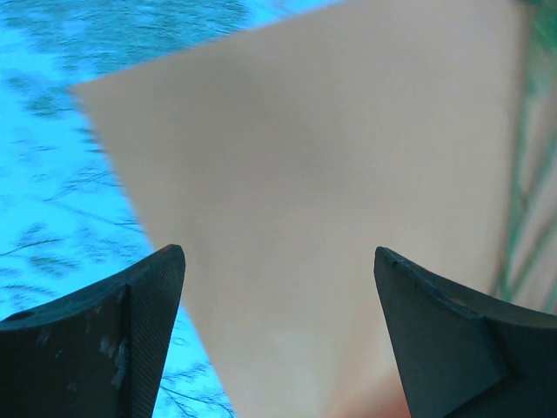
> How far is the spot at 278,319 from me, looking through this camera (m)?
~0.238 m
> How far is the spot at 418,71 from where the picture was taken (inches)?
~10.1 in
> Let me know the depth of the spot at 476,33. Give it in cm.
~27.1 cm
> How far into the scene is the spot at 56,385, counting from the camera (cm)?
~6.6 cm
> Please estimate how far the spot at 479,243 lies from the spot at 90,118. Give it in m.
~0.309 m
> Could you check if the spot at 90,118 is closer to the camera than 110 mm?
No
